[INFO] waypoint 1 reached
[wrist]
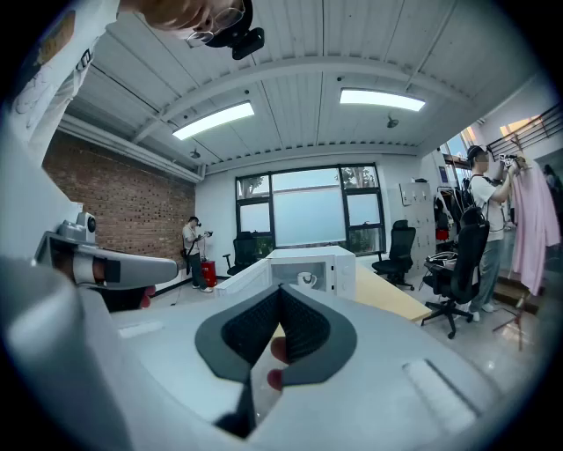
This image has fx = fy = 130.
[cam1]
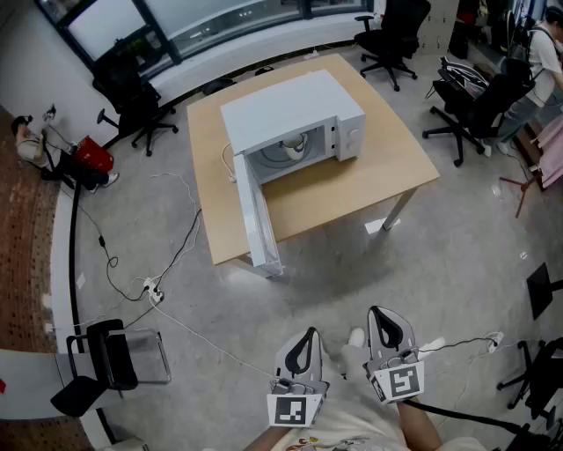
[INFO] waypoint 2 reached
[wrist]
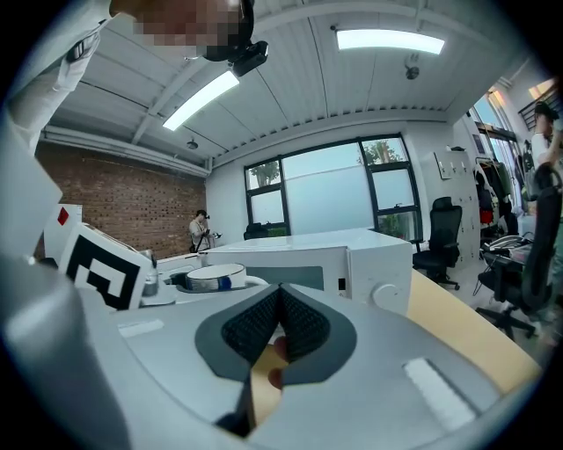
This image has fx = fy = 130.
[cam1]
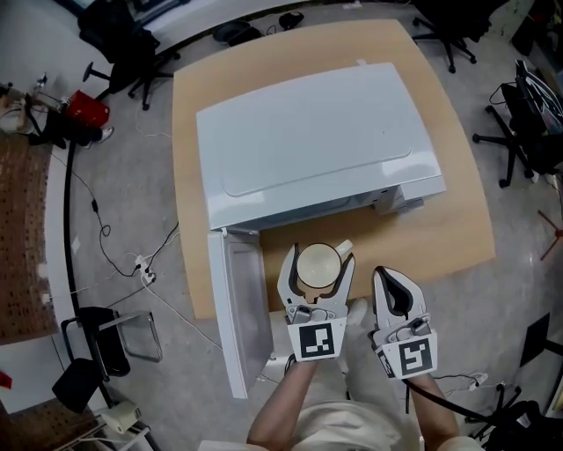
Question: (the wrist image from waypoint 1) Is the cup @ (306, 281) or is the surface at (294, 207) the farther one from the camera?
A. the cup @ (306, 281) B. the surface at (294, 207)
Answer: B. the surface at (294, 207)

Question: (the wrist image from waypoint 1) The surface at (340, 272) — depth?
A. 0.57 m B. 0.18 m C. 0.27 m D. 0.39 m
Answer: A. 0.57 m

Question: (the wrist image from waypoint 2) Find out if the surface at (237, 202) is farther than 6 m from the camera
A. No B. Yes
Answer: A. No

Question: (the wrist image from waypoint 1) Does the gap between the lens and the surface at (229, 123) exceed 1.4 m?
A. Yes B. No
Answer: A. Yes

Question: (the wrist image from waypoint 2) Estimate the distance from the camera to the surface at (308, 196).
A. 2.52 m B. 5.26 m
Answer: A. 2.52 m

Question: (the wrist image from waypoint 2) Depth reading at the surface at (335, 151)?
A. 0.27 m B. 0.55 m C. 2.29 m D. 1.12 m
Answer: C. 2.29 m

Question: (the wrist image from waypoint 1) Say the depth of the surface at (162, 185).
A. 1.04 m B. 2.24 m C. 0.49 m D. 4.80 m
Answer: B. 2.24 m

